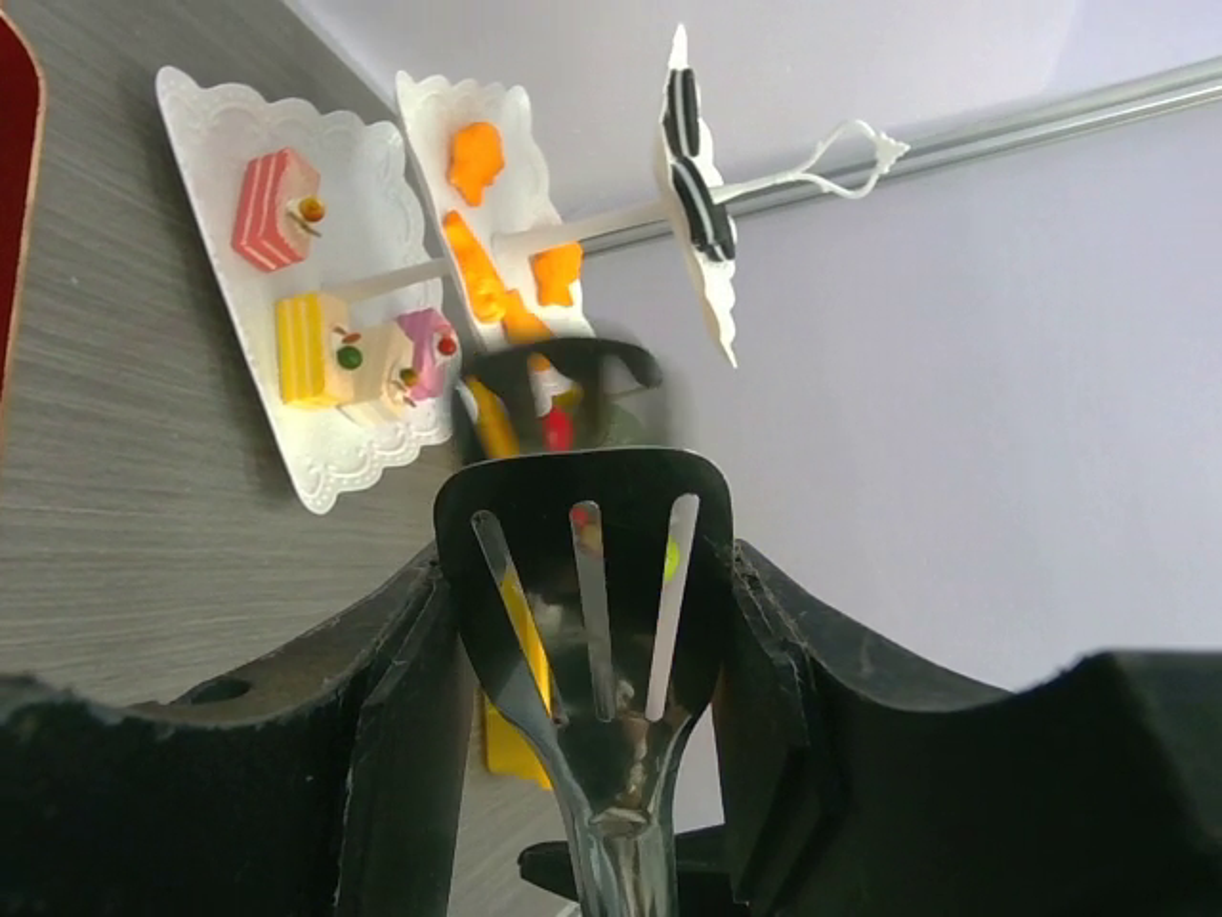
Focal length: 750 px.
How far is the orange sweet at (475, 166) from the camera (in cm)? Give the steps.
True size ≈ 4.9 cm
Edges: (471, 205), (480, 123)
Size in the image = sqrt((480 - 471)^2 + (205 - 123)^2) = 82 px
Depth = focal length * true size / size in the image = 750 * 4.9 / 82 = 44.8 cm
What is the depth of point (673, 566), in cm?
12.2
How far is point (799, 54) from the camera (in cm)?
67.6
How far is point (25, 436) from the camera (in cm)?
30.2
